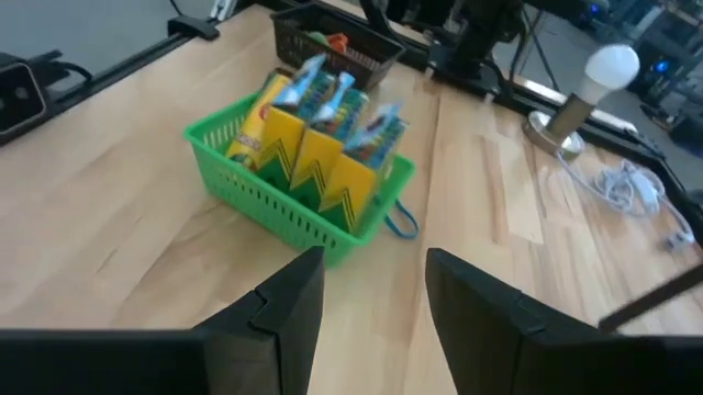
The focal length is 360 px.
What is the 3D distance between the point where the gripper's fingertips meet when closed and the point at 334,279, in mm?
169

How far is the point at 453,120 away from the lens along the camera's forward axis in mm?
507

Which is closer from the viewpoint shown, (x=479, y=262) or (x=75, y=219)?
(x=75, y=219)

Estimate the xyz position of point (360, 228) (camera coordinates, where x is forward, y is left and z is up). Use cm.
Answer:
(26.0, -0.9, -2.1)

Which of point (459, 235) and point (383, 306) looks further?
point (459, 235)

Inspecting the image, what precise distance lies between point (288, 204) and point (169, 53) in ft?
0.977

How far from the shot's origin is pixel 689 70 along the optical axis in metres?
3.500

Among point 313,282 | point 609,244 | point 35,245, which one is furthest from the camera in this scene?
point 609,244

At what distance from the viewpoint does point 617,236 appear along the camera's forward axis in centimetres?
42.7

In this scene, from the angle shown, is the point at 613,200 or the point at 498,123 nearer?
the point at 613,200

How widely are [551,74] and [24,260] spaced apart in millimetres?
4274

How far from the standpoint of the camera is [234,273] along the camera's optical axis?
25.0 cm

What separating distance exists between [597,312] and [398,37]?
0.470 meters

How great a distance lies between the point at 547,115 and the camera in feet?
1.872

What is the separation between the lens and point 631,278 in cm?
38.0

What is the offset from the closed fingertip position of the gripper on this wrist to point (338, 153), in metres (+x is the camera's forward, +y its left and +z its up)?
(0.114, 0.017, 0.048)

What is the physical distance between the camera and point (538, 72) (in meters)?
3.497

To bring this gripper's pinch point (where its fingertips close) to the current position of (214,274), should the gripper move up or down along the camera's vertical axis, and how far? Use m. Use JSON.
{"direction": "down", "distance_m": 0.033}

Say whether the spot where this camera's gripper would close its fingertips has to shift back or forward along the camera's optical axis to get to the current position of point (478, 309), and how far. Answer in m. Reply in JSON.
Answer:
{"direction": "back", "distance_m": 0.036}

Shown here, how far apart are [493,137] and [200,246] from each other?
41.9cm

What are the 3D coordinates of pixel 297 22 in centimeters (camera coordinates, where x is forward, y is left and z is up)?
(48.7, 7.1, 24.4)

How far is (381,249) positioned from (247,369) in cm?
26.2

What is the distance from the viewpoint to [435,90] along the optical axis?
555mm

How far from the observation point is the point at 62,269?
21.9 cm

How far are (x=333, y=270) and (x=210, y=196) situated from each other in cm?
11.7

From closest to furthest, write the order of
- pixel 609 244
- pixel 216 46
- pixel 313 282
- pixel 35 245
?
1. pixel 313 282
2. pixel 35 245
3. pixel 609 244
4. pixel 216 46

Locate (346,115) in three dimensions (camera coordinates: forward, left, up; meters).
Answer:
(0.243, 0.002, 0.057)
